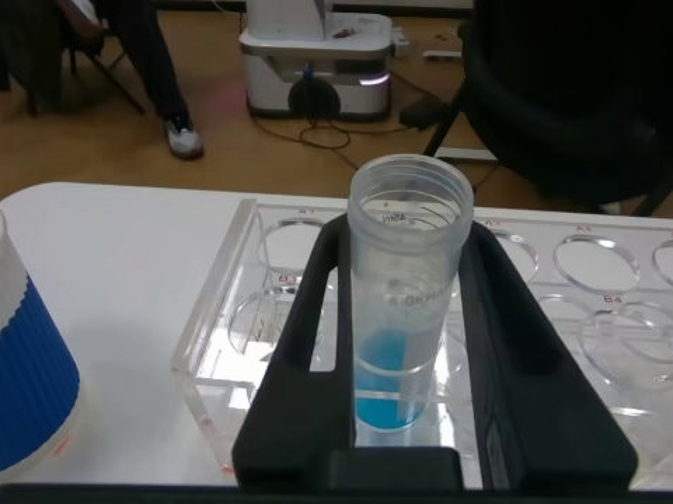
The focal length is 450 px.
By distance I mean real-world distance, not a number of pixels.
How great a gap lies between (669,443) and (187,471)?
0.621 feet

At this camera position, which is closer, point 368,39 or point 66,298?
point 66,298

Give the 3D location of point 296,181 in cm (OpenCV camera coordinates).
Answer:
(-13.2, -23.9, 153.8)

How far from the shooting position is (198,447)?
0.183m

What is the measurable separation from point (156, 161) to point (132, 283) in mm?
1534

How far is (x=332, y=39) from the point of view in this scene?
1.676 m

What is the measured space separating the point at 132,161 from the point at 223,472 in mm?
1673

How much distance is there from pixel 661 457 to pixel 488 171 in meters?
1.483

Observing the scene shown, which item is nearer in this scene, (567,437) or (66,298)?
(567,437)

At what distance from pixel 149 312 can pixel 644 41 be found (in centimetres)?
70.9

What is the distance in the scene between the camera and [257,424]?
75 millimetres

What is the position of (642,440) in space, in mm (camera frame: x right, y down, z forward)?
(122, 75, 172)

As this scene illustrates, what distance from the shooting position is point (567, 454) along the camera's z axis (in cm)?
6.9

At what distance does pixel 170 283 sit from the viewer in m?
0.245

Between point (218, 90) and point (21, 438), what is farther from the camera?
point (218, 90)

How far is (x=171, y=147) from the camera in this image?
1637 mm

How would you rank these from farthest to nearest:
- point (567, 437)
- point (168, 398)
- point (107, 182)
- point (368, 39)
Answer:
point (368, 39), point (107, 182), point (168, 398), point (567, 437)

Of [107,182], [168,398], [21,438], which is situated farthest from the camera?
[107,182]

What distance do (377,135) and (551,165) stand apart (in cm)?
99.7

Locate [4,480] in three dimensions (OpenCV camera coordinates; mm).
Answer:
(-124, 86, 176)

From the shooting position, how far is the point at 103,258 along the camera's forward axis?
262 mm

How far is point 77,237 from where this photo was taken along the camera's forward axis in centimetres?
27.5

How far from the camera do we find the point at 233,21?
2.706 m
